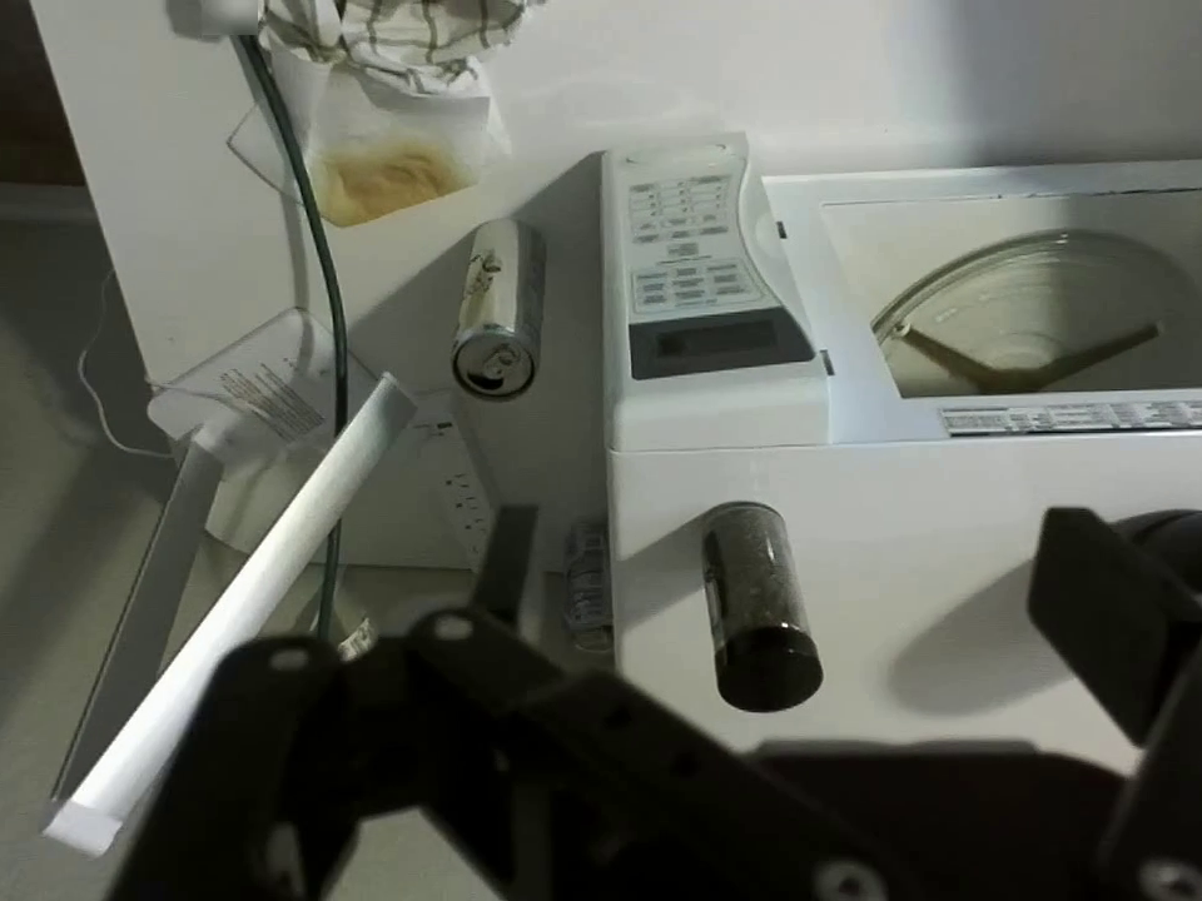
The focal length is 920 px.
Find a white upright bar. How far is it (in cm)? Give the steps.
Pixel: (238, 616)
Endpoints: (71, 846), (407, 396)
Size in pixels = sqrt((407 - 71)^2 + (846 - 396)^2) = 562 px
Physical size: about 32.0 cm
Distance from the camera = focal length * physical size / size in pixels = 920 * 32.0 / 562 = 52.4 cm
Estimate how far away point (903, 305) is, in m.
0.67
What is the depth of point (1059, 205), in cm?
62.3
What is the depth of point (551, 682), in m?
0.10
